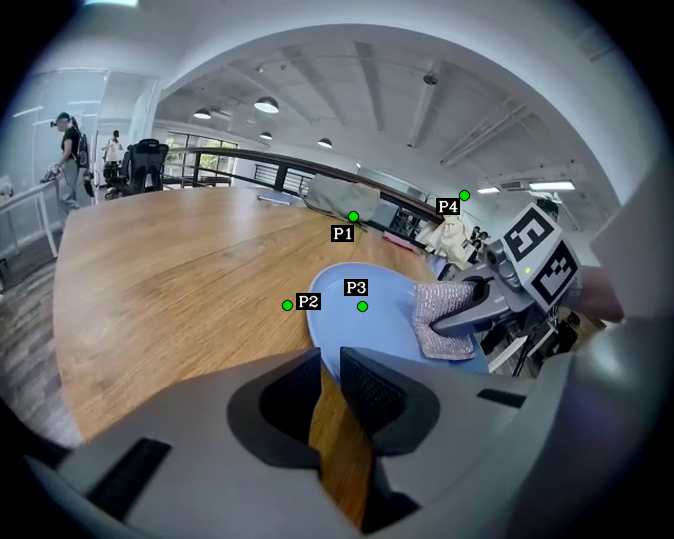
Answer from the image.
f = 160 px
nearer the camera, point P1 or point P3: point P3
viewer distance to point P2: 7.1 inches
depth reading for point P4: 161.3 inches
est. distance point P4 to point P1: 230.2 inches
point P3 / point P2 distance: 3.9 inches
